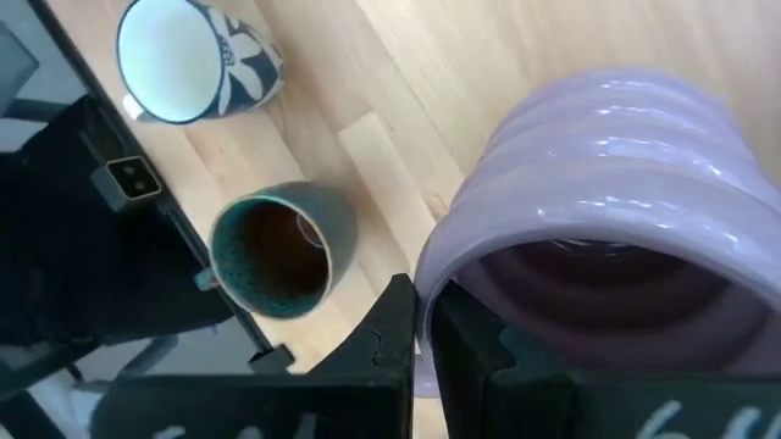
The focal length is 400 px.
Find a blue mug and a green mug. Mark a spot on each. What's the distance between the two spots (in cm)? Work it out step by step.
Blue mug: pixel (201, 67), depth ≈ 26.8 cm
Green mug: pixel (283, 238), depth ≈ 37.0 cm
Difference in the image plane ≈ 12.4 cm
Depth difference = 37.0 - 26.8 = 10.2 cm
Total distance = √(difference in the image plane² + depth difference²) = √(12.4² + 10.2²) = 16.1 cm
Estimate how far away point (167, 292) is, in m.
0.715
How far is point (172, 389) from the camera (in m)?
0.034
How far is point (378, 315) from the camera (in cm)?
7.9
